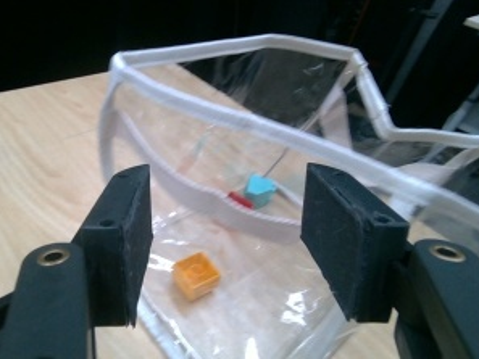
<question>Quick check: width of the orange brick @ (197, 272)?
A. 0.085 meters
B. 0.040 meters
C. 0.058 meters</question>
<answer>B</answer>
<question>Identify the one closer to the camera: the orange brick @ (197, 272) or the cyan brick @ (260, 190).
A. the cyan brick
B. the orange brick</question>
<answer>B</answer>
